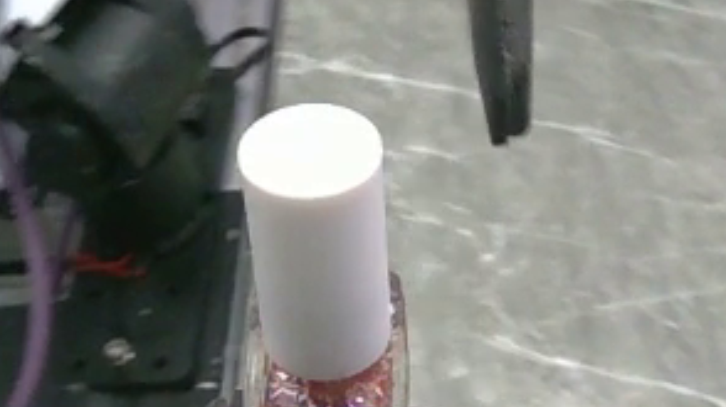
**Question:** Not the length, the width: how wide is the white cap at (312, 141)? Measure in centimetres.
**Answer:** 1.5 cm

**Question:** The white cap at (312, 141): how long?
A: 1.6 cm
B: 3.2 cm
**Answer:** B

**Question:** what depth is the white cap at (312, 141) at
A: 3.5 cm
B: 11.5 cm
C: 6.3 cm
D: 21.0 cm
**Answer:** B

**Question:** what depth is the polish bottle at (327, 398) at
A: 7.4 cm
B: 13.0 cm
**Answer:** B

